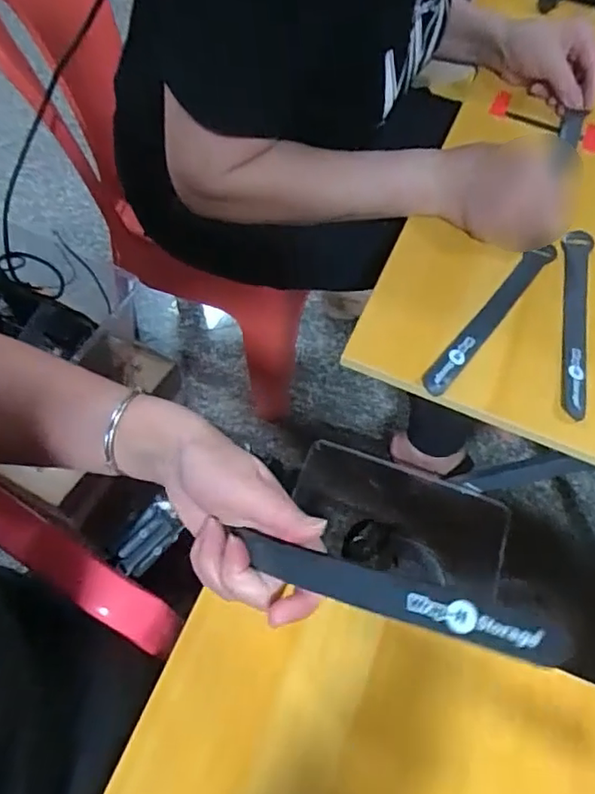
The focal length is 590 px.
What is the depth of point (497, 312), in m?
0.480
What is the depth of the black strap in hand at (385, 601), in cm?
28.1
